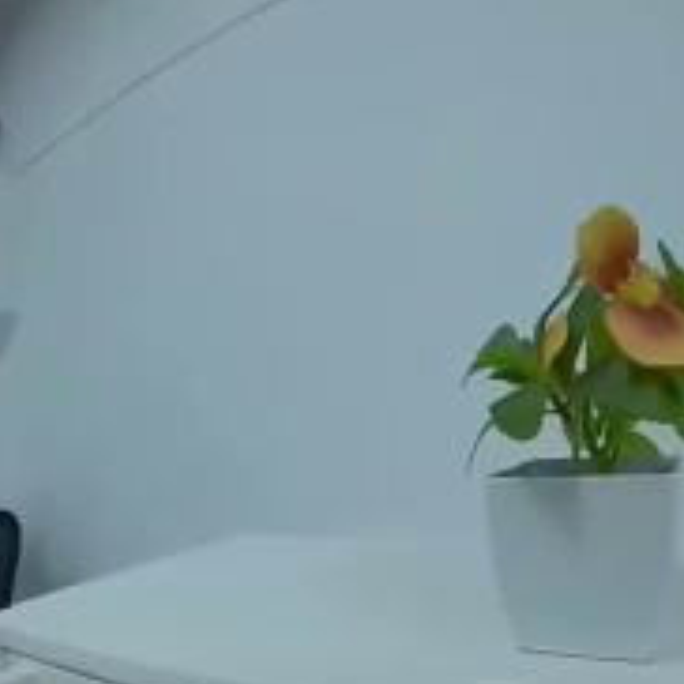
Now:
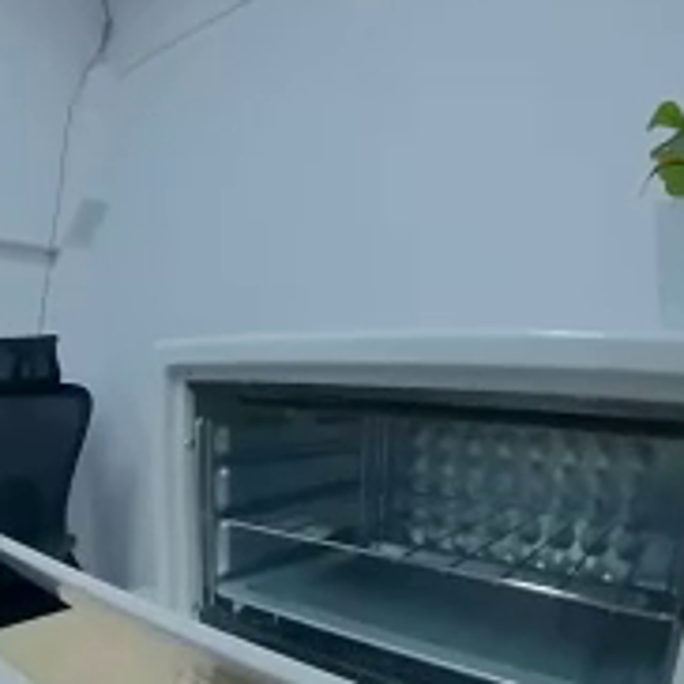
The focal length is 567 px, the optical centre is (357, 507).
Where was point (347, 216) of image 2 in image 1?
[249, 311]
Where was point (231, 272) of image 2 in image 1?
[142, 378]
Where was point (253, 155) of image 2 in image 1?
[149, 255]
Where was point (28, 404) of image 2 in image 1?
out of view
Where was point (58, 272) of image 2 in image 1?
out of view
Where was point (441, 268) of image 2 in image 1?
[349, 359]
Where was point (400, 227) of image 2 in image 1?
[302, 319]
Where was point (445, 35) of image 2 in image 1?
[324, 110]
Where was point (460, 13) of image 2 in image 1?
[337, 84]
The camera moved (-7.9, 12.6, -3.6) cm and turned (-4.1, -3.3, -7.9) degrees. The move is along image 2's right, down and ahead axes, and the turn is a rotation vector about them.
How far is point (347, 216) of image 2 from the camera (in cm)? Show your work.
In image 1: (249, 311)
Lens distortion: too large to triangulate
Estimated depth ≈ 121.2 cm
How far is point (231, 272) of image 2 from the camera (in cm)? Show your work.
In image 1: (142, 378)
Lens distortion: too large to triangulate
Estimated depth ≈ 142.9 cm
